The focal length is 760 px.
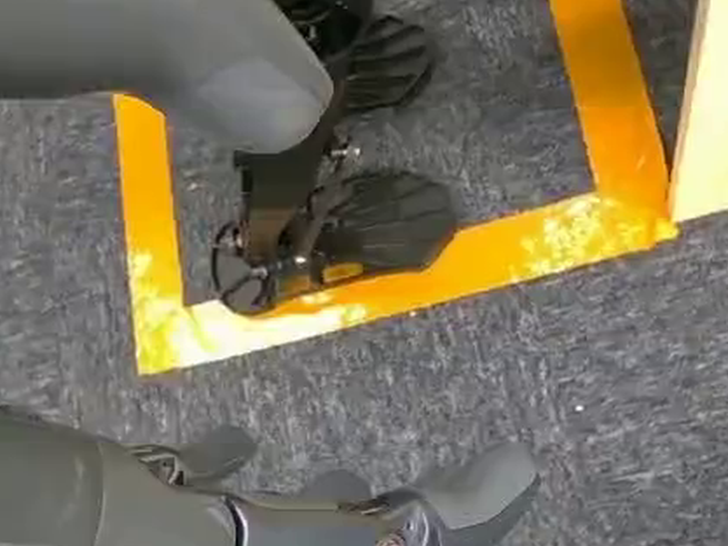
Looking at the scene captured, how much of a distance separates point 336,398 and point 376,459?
0.068 meters

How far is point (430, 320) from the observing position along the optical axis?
2.299ft

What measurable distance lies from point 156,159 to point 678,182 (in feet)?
1.776

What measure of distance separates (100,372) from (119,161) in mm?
242

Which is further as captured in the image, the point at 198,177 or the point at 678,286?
the point at 198,177

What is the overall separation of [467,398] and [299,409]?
0.161 m

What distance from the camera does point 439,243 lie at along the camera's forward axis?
0.702 meters

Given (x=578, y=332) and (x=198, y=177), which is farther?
(x=198, y=177)

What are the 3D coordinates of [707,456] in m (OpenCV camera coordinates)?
(0.272, 0.146, 0.605)

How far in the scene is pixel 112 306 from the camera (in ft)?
2.664

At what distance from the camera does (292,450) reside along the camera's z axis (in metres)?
0.711

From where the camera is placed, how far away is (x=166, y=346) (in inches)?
30.70

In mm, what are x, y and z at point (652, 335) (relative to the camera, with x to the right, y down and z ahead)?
(240, 53, 639)

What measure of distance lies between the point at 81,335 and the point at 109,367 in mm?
54

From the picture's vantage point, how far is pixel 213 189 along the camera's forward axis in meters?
0.810

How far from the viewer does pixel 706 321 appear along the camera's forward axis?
62.9cm

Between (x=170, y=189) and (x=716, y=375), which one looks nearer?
(x=716, y=375)

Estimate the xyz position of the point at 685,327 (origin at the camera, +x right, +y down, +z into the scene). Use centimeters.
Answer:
(26.5, 4.5, 63.3)

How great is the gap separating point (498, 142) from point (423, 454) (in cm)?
29.9

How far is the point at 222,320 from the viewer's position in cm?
76.8

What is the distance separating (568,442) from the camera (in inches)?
25.14
